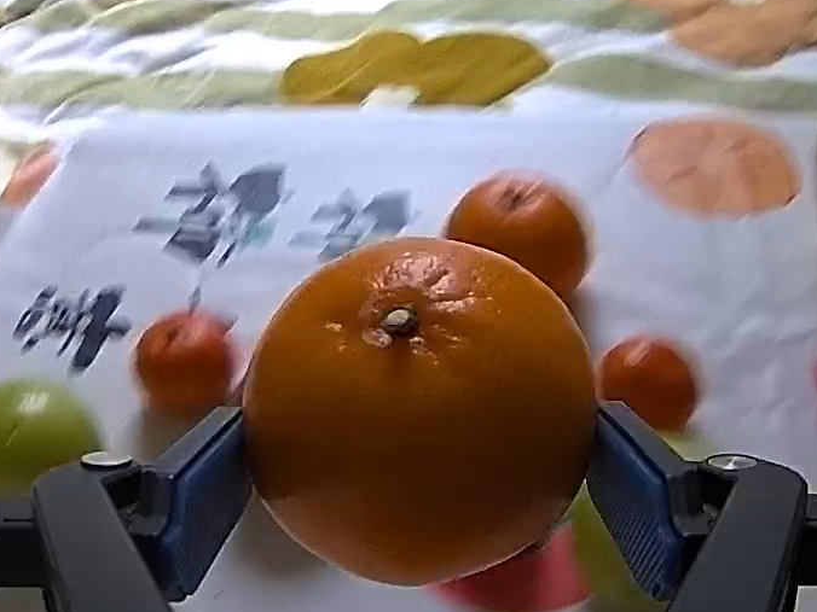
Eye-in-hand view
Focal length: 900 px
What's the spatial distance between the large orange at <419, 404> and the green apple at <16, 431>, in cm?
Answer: 19.9 centimeters
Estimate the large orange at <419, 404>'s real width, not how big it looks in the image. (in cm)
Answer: 5.3 centimeters
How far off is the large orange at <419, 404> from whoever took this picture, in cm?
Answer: 12.5 centimeters
